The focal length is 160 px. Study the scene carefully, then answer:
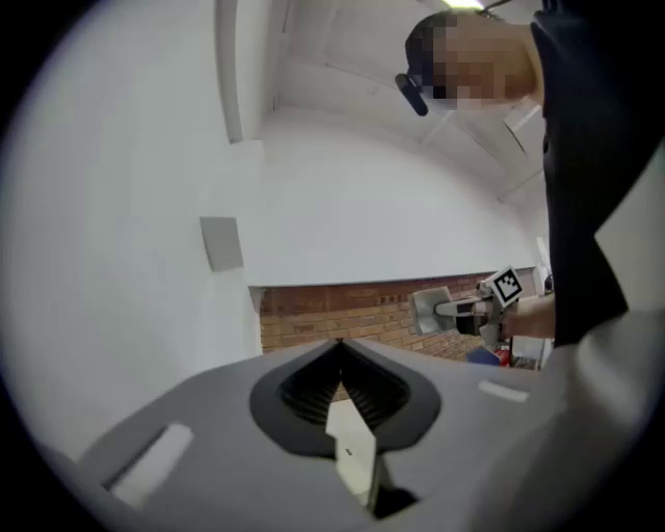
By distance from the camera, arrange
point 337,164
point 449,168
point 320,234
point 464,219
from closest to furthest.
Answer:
point 320,234 → point 337,164 → point 464,219 → point 449,168

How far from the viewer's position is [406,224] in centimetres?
94.3

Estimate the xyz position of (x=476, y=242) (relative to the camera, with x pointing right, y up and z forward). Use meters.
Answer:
(1.280, 0.196, 1.119)

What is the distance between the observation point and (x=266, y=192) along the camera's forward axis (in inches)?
30.45

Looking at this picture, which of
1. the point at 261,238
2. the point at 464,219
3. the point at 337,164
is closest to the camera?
the point at 261,238

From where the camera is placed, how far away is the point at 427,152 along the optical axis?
138.7 cm

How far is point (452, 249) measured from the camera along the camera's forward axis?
3.267ft

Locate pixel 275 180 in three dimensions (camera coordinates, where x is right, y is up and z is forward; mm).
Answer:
(-336, 486, 809)

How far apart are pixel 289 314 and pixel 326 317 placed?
0.658ft

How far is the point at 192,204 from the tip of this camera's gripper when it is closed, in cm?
63.4

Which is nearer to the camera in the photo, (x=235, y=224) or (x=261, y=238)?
(x=235, y=224)

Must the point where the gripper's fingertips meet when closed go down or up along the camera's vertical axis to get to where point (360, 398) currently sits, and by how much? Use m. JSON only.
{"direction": "down", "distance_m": 0.036}

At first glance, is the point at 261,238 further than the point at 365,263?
No

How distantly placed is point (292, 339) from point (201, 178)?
2.713 feet

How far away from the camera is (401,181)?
1.068m

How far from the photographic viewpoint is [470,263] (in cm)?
101.5

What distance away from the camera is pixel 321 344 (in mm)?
99

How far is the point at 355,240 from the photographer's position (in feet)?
2.696

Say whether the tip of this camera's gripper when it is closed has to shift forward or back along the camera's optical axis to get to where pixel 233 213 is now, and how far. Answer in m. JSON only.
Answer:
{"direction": "forward", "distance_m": 0.384}

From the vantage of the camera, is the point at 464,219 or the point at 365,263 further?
the point at 464,219

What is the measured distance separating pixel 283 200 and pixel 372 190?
571 millimetres

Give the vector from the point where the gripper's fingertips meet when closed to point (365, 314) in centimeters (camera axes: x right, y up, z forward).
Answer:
(17.3, -23.8, 76.9)

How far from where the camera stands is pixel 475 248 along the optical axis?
1.089m

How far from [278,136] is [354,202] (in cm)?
77.0

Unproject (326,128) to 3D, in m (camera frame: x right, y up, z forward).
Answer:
(-0.063, 1.147, 1.073)

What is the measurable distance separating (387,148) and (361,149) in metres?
0.306

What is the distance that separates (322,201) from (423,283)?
2.909 feet
